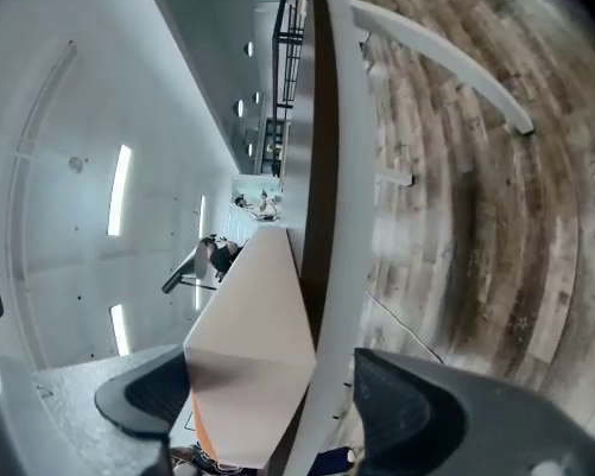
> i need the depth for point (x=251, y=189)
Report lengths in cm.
about 578.5 centimetres
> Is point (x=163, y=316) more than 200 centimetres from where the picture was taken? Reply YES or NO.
YES
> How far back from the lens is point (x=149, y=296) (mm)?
about 3264 millimetres
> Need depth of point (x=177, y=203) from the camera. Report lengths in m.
about 4.439 metres
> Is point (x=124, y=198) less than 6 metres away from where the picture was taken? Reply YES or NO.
YES
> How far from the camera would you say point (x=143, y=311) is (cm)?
about 298.5 centimetres
